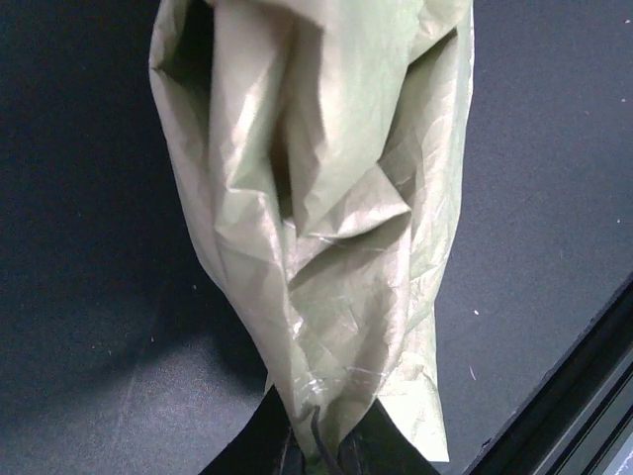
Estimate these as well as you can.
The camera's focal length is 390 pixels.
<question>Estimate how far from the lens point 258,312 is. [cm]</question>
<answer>6.6 cm</answer>
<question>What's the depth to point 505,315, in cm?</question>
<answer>17.2 cm</answer>
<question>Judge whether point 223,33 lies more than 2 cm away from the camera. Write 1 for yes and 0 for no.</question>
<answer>1</answer>
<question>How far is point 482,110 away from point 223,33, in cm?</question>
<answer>12.0 cm</answer>
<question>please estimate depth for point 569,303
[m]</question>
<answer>0.193 m</answer>
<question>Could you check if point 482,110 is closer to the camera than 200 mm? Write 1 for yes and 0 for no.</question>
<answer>1</answer>
